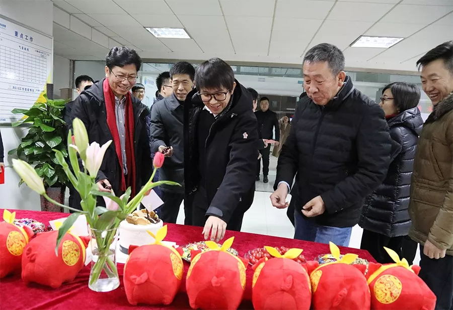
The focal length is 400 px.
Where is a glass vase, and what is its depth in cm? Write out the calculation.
Location: (103, 261)
Edge pixels: (103, 229), (103, 291)
Size in pixels = 291 - 229 = 62 px
Real size ≈ 19.6 cm
Depth = focal length * real size / size in pixels = 400 * 19.6 / 62 = 126.5 cm
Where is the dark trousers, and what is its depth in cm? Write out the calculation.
Location: (389, 242)
Edge pixels: (361, 241), (416, 251)
Size in pixels = sqrt((416 - 361)^2 + (251 - 241)^2) = 56 px
Real size ≈ 34.2 cm
Depth = focal length * real size / size in pixels = 400 * 34.2 / 56 = 244.3 cm
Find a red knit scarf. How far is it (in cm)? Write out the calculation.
Location: (116, 135)
Edge pixels: (106, 78), (133, 196)
Size in pixels = sqrt((133 - 106)^2 + (196 - 78)^2) = 121 px
Real size ≈ 71.8 cm
Depth = focal length * real size / size in pixels = 400 * 71.8 / 121 = 237.4 cm
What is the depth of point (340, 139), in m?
1.745
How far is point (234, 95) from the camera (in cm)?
180.7
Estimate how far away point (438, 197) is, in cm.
171.0
